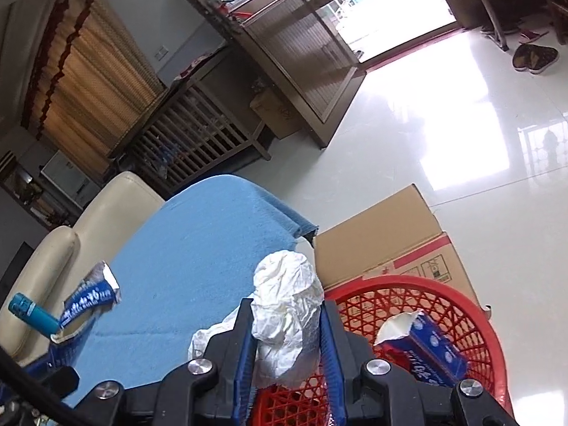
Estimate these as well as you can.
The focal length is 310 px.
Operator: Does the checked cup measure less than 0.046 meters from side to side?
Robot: not found
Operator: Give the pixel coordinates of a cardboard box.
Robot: (386, 237)
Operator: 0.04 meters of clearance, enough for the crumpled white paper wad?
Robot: yes
